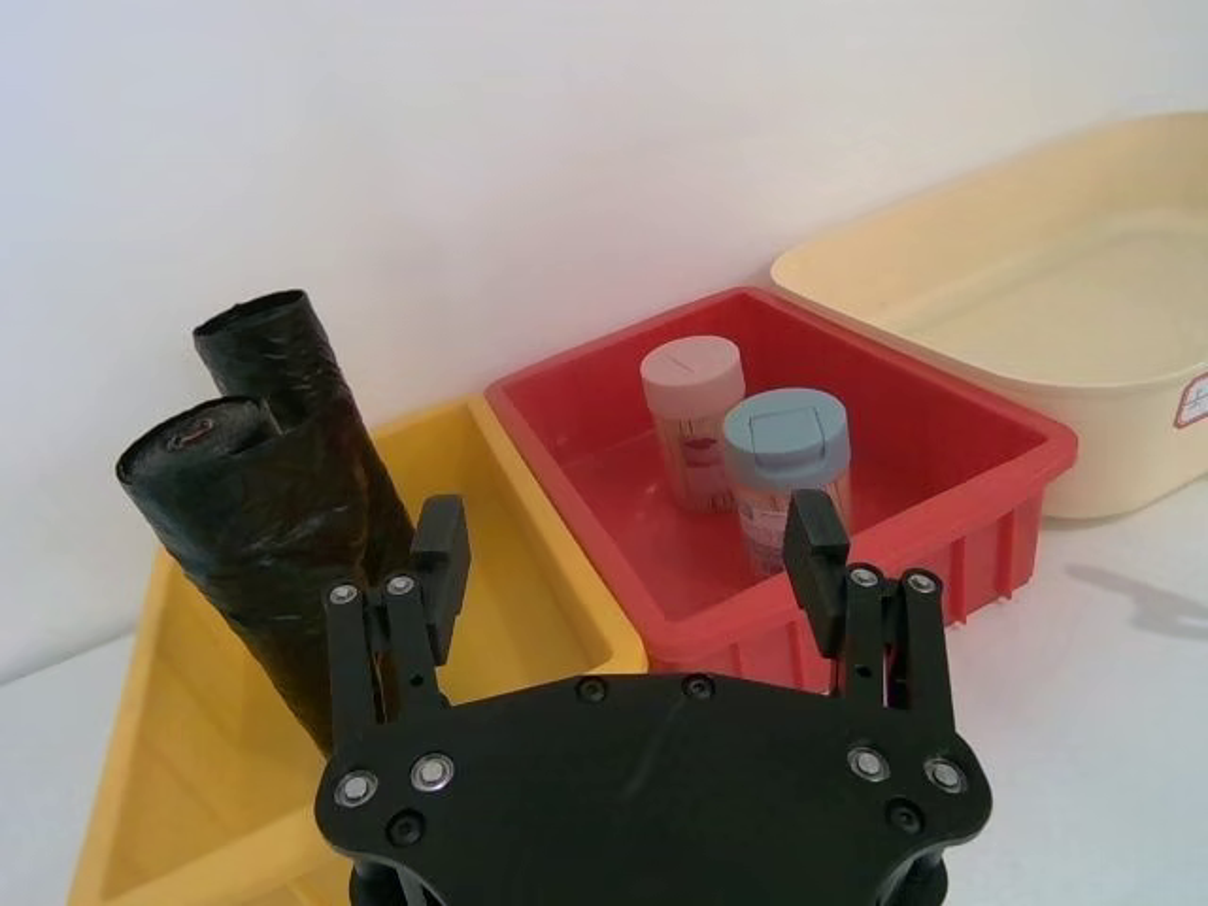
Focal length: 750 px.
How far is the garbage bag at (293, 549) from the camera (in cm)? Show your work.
True span: about 5.9 cm
Endpoints: (217, 607), (368, 494)
Span in pixels = sqrt((368 - 217)^2 + (607 - 494)^2) = 189 px
Depth = focal length * true span / span in pixels = 750 * 5.9 / 189 = 23.4 cm
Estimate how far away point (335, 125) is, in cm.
35.6
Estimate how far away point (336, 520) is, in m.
0.25
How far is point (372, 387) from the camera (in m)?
0.41
